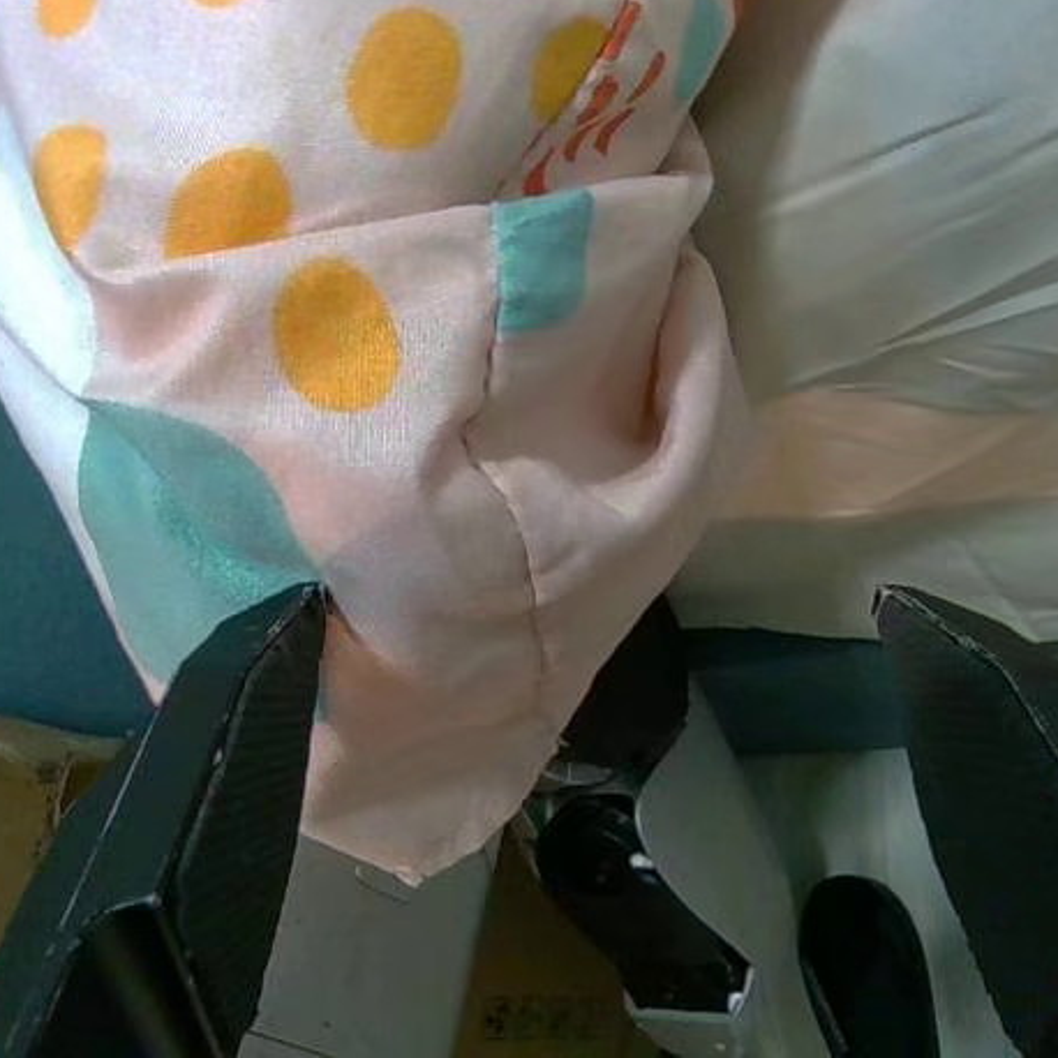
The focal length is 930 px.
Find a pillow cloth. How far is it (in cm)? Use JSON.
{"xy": [340, 294], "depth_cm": 10.3}
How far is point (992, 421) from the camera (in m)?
0.229
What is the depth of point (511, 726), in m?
0.139
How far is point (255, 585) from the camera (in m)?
0.116
